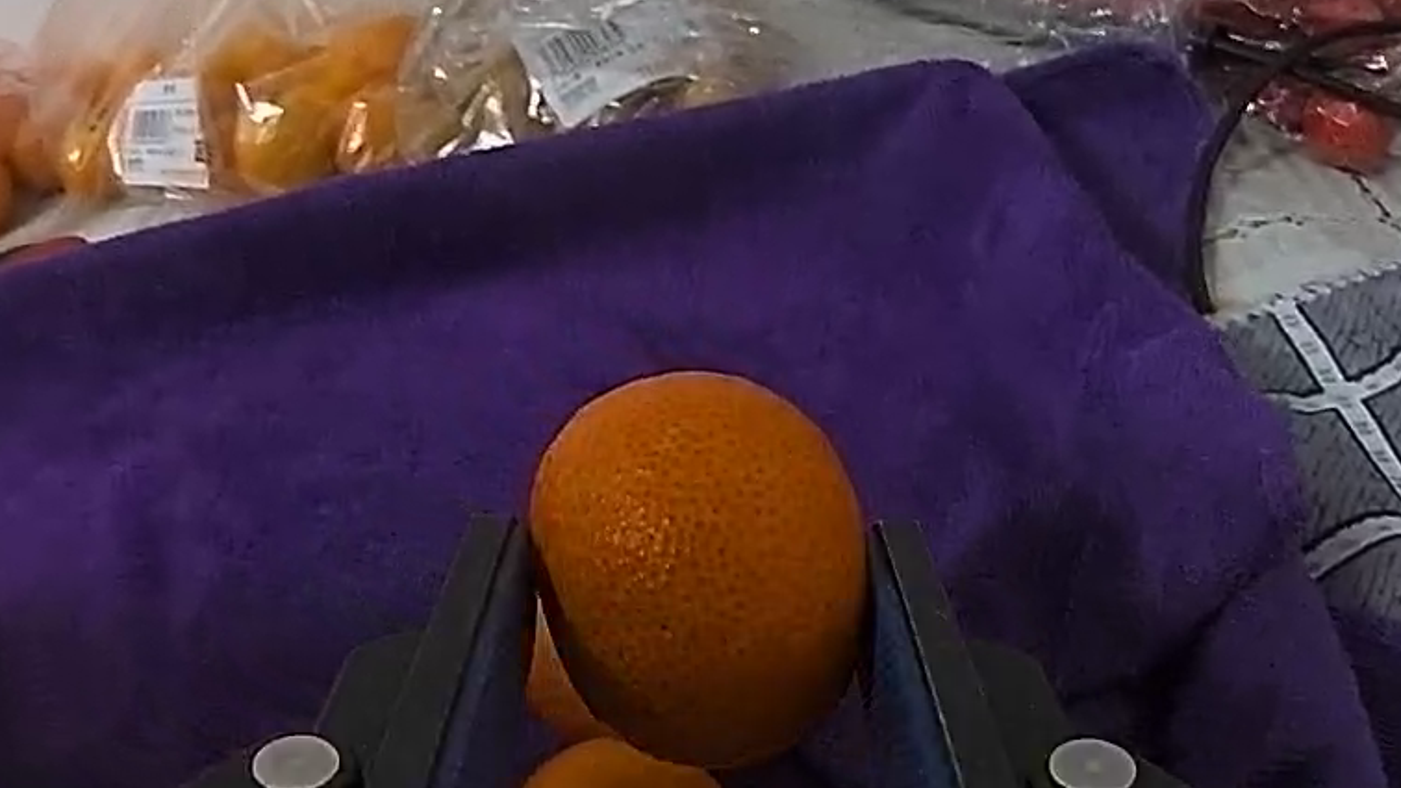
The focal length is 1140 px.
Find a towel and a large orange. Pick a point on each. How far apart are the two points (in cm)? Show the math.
Towel: pixel (152, 473), depth ≈ 24.4 cm
Large orange: pixel (697, 533), depth ≈ 10.2 cm
Difference in the image plane ≈ 13.0 cm
Depth difference = 24.4 - 10.2 = 14.2 cm
Total distance = sqrt(difference in the image plane^2 + depth difference^2) = sqrt(13.0^2 + 14.2^2) = 19.3 cm
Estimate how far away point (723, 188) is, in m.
0.265
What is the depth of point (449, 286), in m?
0.274
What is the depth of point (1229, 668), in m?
0.128
